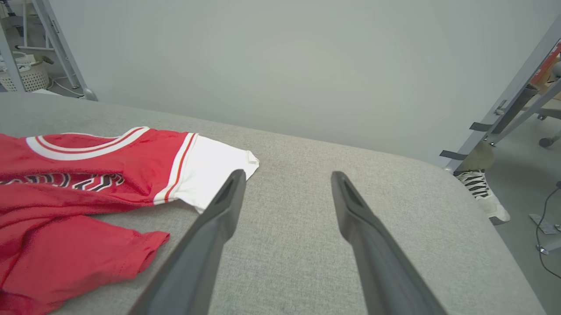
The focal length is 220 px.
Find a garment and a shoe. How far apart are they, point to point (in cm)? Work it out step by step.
Garment: pixel (75, 175), depth ≈ 25.0 cm
Shoe: pixel (472, 177), depth ≈ 67.6 cm
Difference across the image ≈ 87.1 cm
Depth difference = 67.6 − 25.0 = 42.6 cm
Distance = √(difference across the image² + depth difference²) = √(87.1² + 42.6²) = 97.0 cm
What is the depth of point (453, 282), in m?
0.226
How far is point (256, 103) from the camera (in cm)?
59.5
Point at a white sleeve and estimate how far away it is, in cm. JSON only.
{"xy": [215, 159], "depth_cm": 31.9}
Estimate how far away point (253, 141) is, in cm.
38.8
